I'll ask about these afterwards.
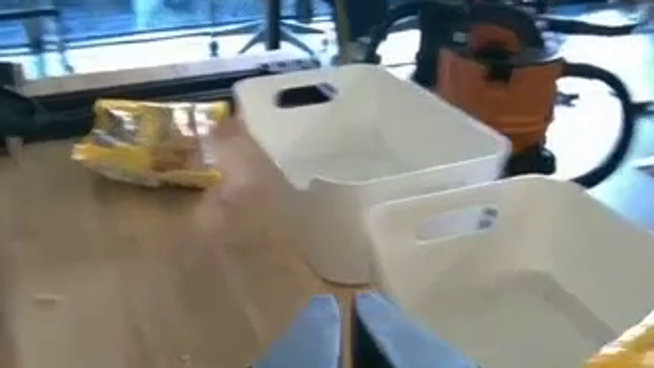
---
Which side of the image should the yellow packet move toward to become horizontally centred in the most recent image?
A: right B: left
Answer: A
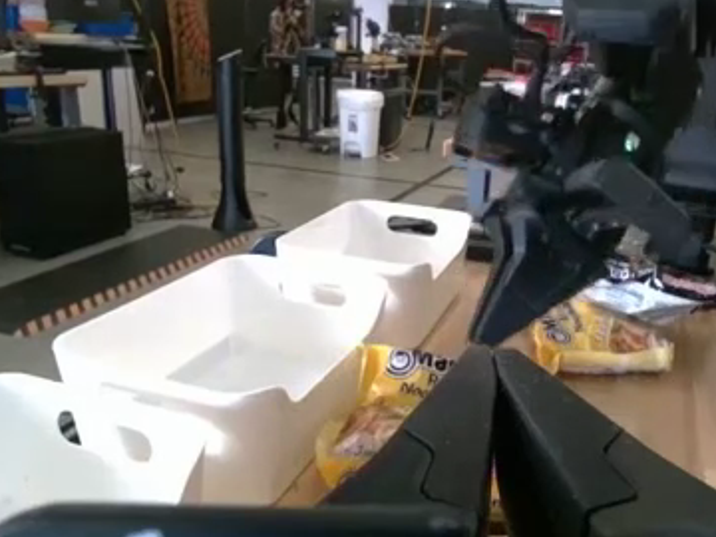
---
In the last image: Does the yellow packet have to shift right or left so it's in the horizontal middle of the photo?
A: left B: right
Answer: A
